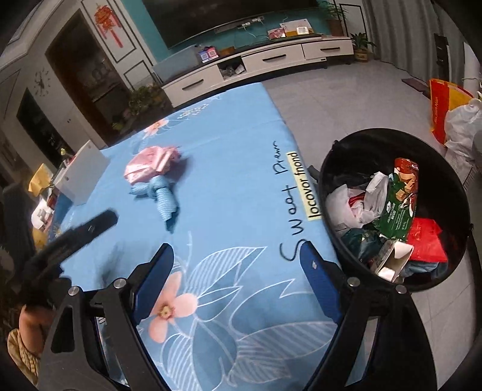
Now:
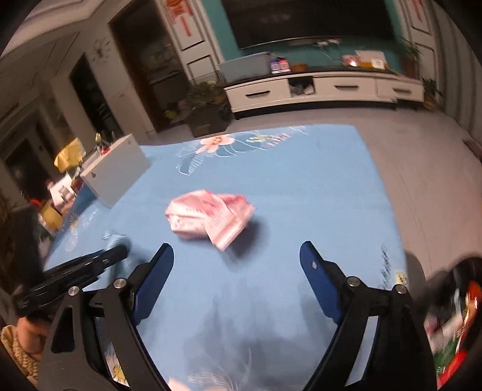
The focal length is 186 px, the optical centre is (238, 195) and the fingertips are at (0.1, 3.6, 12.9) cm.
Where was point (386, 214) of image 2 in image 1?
[278, 124]
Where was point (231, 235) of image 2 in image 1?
[163, 164]
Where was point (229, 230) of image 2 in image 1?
[161, 160]
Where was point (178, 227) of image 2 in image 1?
[134, 179]
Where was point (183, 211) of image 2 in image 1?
[135, 168]
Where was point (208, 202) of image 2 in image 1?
[150, 154]
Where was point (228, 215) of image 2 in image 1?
[161, 152]
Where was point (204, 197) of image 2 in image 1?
[146, 152]
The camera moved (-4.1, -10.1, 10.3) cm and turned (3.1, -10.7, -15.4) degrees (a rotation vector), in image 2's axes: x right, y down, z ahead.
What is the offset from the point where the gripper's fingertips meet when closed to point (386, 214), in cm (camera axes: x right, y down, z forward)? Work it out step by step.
Same point in image 1: (278, 124)
Lens distortion: too large to triangulate
Estimated depth ~ 18.2 cm
Right of the camera ~ 19.1 cm
Down from the camera ~ 2.5 cm
Offset = (right, down, depth) - fingertips = (19.1, 2.5, 18.2) - (0.1, 3.6, 12.9) = (19.0, -1.1, 5.3) cm
If I closed now, would that point be between the fingertips? no
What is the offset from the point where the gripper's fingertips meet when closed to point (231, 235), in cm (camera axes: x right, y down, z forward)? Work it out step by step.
Same point in image 1: (163, 164)
Lens distortion: too large to triangulate
Estimated depth ~ 18.5 cm
Right of the camera ~ -0.8 cm
Down from the camera ~ 4.1 cm
Offset = (right, down, depth) - fingertips = (-0.8, 4.1, 18.5) - (0.1, 3.6, 12.9) = (-0.9, 0.5, 5.6) cm
If I closed now, would that point be between the fingertips? no
